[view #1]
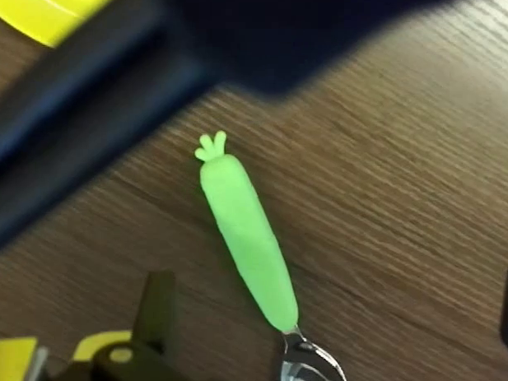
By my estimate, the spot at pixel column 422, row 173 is 27.7 centimetres from the camera.
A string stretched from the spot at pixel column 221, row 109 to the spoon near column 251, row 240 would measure 6.0 centimetres.
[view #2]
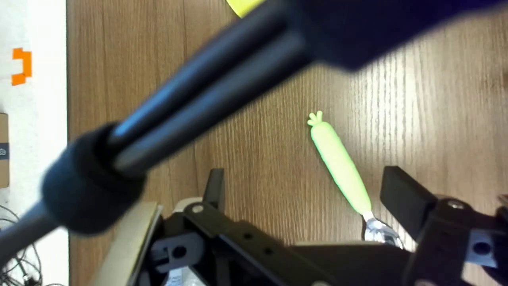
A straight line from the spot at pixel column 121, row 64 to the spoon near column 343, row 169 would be 25.9 centimetres long.
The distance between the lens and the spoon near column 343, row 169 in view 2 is 26.7 centimetres.
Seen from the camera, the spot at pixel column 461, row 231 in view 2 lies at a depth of 8.9 centimetres.
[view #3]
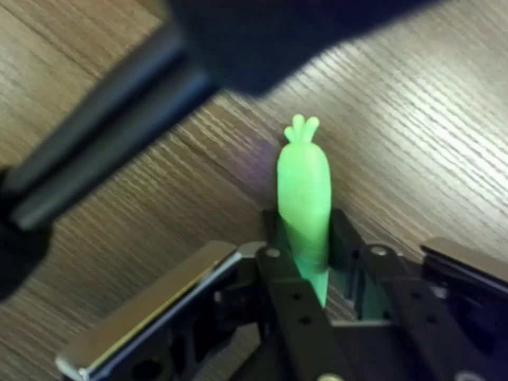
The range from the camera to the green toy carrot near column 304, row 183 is 15.8 centimetres.
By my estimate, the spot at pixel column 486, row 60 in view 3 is 16.8 centimetres from the camera.
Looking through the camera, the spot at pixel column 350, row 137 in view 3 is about 17.1 centimetres away.
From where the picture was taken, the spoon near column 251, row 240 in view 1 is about 26.2 centimetres away.
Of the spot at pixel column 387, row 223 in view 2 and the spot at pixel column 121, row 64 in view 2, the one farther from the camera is the spot at pixel column 121, row 64 in view 2.
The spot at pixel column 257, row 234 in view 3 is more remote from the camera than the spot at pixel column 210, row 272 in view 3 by 6.1 centimetres.
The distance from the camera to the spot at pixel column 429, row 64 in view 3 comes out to 16.7 centimetres.
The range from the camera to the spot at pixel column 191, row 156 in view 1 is 27.5 centimetres.
